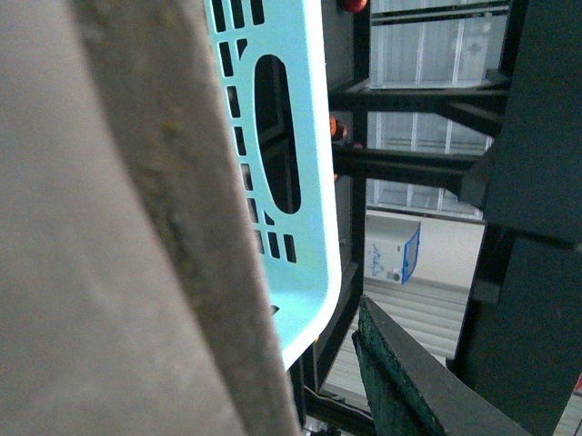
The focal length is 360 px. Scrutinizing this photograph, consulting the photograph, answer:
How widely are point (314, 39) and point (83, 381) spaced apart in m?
0.197

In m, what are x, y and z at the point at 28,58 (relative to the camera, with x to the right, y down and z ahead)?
(-0.050, -0.031, 0.069)

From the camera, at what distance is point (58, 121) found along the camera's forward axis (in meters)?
0.072

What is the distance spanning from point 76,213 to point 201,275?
0.034 m

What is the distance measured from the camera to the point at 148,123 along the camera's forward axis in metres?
0.087

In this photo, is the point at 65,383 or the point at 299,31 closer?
the point at 65,383

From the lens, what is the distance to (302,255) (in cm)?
27.0

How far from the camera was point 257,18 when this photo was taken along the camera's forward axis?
8.68 inches

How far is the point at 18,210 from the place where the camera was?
67 millimetres

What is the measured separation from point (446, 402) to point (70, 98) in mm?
94

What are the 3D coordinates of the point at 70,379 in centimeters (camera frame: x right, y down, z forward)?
(-4.4, 3.2, 7.3)

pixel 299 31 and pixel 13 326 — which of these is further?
pixel 299 31

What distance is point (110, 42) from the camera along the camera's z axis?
0.263 ft

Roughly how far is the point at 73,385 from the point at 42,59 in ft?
0.214

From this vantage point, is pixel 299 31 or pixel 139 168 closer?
pixel 139 168

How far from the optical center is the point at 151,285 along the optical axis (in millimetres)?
85

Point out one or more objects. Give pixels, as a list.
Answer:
- brown blurred band [119,272]
- basket [292,136]

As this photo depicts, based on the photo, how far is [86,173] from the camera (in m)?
0.076
